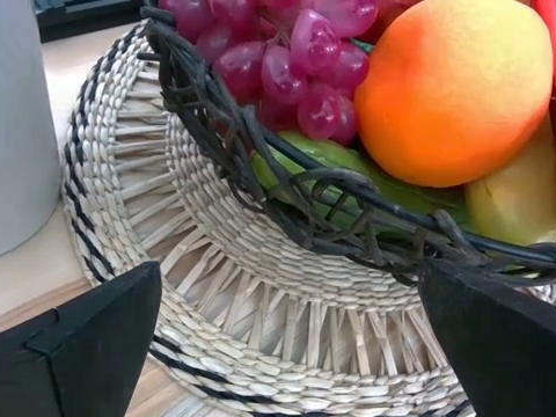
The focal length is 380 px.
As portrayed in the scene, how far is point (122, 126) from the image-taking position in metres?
0.245

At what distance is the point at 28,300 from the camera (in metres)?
0.183

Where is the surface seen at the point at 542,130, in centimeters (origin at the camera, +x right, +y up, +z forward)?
(11.1, 3.3, 16.3)

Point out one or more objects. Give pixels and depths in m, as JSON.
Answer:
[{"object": "woven mat", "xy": [231, 313], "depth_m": 0.200}]

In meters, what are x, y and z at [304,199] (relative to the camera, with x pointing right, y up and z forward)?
(0.010, 0.003, 0.144)

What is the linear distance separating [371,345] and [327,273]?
4.6 centimetres

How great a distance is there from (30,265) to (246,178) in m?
0.130

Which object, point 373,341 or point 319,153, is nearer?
point 319,153

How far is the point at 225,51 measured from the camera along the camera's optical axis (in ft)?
0.579

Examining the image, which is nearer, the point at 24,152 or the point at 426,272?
the point at 426,272

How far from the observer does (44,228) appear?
0.671 ft

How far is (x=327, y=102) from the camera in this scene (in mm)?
162

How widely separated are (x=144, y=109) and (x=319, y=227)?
170 millimetres

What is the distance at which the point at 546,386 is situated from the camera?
68mm

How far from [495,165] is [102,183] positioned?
203mm

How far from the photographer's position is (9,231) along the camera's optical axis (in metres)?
0.184

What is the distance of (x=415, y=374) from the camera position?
0.203 m

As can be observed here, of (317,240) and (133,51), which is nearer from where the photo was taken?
(317,240)
